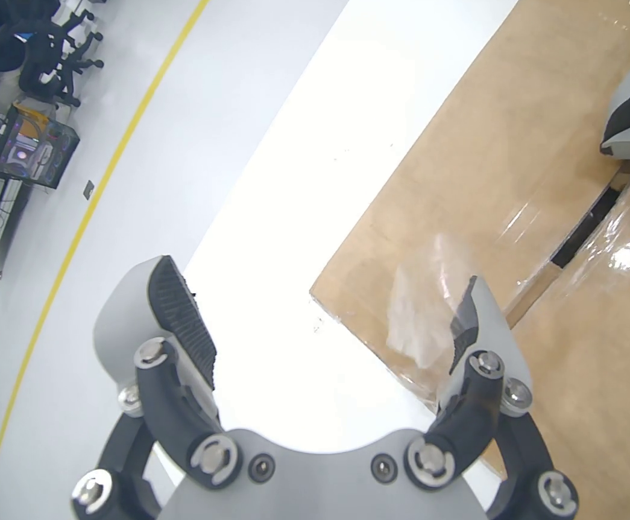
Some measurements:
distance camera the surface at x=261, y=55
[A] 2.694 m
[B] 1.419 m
B

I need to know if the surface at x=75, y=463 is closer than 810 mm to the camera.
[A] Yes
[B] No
B

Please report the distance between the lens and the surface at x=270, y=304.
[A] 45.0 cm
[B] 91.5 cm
A

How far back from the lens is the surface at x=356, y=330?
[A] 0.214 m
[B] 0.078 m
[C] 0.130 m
A

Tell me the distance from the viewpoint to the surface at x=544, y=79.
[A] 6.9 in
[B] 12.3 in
A

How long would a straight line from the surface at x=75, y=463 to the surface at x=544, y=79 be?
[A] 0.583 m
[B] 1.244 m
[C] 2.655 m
C

